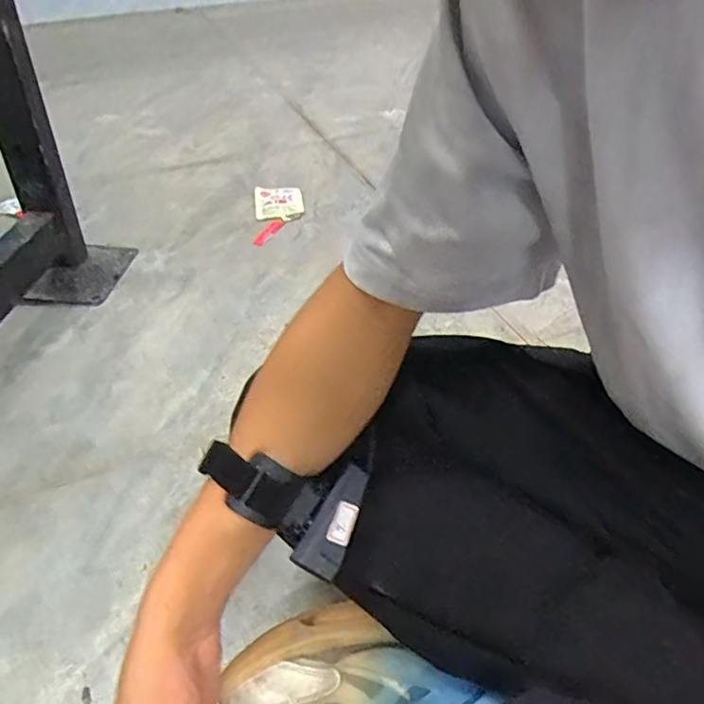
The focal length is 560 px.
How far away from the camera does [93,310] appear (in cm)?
82.3

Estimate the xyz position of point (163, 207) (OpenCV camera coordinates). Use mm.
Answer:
(-355, -271, 1049)

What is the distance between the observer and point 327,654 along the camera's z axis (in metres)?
0.362

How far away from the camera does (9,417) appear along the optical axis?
672 millimetres

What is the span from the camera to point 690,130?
211 millimetres

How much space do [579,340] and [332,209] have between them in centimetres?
51.5

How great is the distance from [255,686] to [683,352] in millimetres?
314

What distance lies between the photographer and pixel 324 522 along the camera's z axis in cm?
33.8

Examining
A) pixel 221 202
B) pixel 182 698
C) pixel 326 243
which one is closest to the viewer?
pixel 182 698

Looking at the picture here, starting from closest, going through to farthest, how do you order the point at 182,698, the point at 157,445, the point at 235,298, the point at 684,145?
the point at 684,145 → the point at 182,698 → the point at 157,445 → the point at 235,298

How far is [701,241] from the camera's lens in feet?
0.793

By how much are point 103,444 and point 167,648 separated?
394 mm

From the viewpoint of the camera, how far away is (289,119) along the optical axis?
1.442 m

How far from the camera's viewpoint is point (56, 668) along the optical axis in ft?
1.482

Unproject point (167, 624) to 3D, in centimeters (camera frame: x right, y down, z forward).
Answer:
(-9.7, 14.4, 29.4)

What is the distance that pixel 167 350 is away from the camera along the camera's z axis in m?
0.751

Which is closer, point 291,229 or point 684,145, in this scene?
point 684,145

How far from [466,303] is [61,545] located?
1.485 ft

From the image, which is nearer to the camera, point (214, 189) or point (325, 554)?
point (325, 554)

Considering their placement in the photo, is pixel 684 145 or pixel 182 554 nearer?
pixel 684 145

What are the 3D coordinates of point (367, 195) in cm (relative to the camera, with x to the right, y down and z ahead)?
(3.1, -31.3, 111.5)

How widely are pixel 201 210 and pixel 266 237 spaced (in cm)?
16.1

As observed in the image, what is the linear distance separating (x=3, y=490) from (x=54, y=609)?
0.525ft
